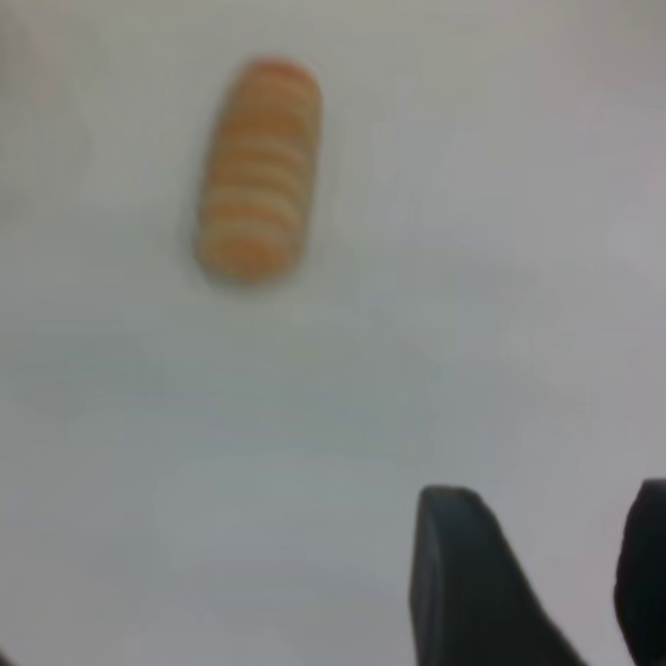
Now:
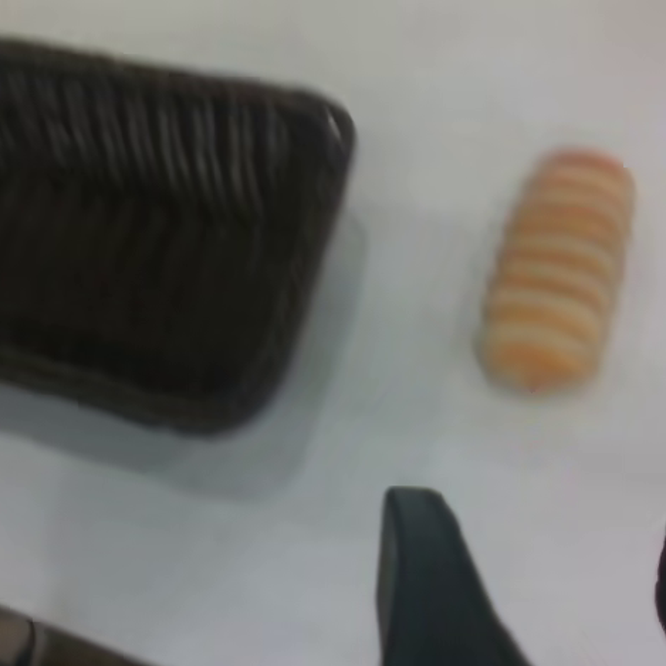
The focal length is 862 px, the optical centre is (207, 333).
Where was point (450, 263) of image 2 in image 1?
[168, 174]
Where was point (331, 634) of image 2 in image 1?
[81, 530]
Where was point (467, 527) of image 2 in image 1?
[202, 412]
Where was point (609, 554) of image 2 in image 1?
[325, 417]
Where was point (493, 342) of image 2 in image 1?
[209, 238]
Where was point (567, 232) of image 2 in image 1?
[266, 133]
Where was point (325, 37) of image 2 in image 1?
out of view
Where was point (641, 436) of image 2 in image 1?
[344, 312]
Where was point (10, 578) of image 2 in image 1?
out of view
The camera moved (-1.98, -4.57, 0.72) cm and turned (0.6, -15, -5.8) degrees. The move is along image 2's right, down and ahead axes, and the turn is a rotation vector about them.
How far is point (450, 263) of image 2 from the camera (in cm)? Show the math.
In image 1: (168, 174)
Lens distortion: small
Without the rotation = (168, 174) rotated by (-0.6, 15, 5.8) degrees = (413, 188)
Disparity in y = 188 - 263 = -75 px
Pixels from centre = 188 - 333 = -145 px
Depth = (focal length * move down - pixels from centre * move ahead) / disparity = (862 * (-4.57) - (-145) * 0.72) / (-75) = (-3939.34 - (-104.4)) / (-75) = -3834.94 / (-75) = 51.1 cm
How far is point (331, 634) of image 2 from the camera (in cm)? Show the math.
In image 1: (81, 530)
Lens distortion: small
Without the rotation = (81, 530) rotated by (-0.6, 15, 5.8) degrees = (288, 536)
Disparity in y = 536 - 634 = -98 px
Pixels from centre = 536 - 333 = 203 px
Depth = (focal length * move down - pixels from centre * move ahead) / disparity = (862 * (-4.57) - 203 * 0.72) / (-98) = (-3939.34 - 146.16) / (-98) = -4085.5 / (-98) = 41.7 cm
